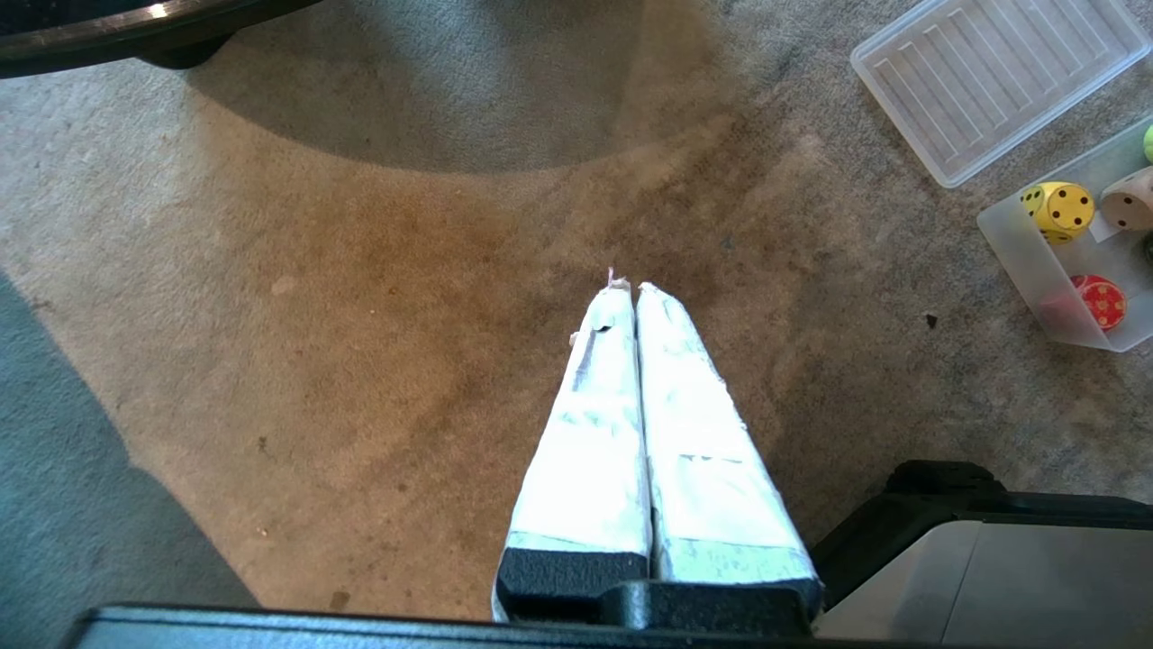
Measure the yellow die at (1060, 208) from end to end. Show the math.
Physical size ≈ 6.2 cm
Opposite edges: (1046, 182), (1077, 236)
Size in pixels = sqrt((1077 - 1046)^2 + (236 - 182)^2) = 62 px
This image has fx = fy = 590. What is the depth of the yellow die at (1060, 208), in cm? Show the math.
Depth = focal length * physical size / size in pixels = 590 * 6.2 / 62 = 59.0 cm
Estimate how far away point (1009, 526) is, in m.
0.386
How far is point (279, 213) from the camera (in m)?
0.647
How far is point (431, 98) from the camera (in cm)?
65.0
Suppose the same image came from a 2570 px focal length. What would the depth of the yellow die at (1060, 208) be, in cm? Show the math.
Depth = focal length * physical size / size in pixels = 2570 * 6.2 / 62 = 257.0 cm
